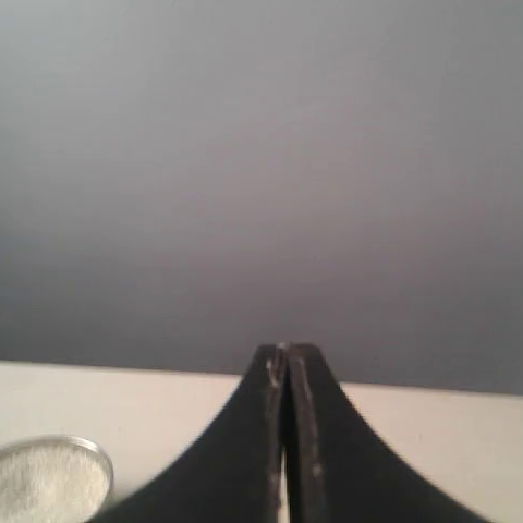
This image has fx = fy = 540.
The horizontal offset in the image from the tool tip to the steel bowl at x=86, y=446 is 183 millimeters to the left.
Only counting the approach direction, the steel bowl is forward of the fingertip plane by 299 millimeters.
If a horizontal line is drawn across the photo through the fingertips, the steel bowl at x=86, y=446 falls below it.
